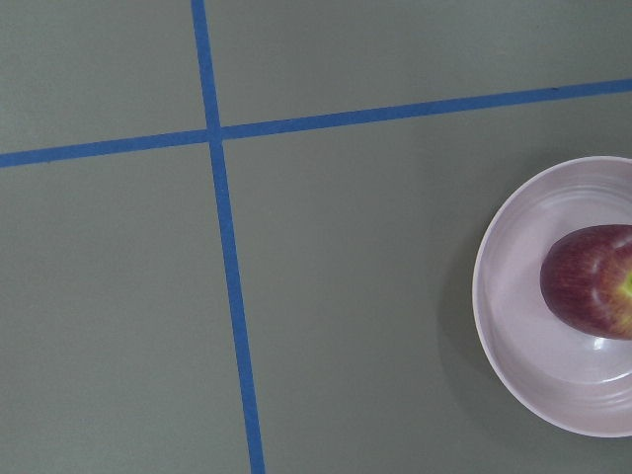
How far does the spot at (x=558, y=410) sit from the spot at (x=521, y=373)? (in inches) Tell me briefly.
1.4 inches
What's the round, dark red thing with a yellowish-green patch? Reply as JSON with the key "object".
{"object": "apple"}
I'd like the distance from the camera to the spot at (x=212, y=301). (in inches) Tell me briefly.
Depth: 13.4 inches.
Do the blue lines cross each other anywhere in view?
Yes, they cross in the upper left part of the view.
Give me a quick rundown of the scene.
A flat grey surface is marked with two crossing blue lines. On the right, a pale pink dish holds a dark red apple, and both are cut off by the edge of the frame. The rest of the surface is clear.
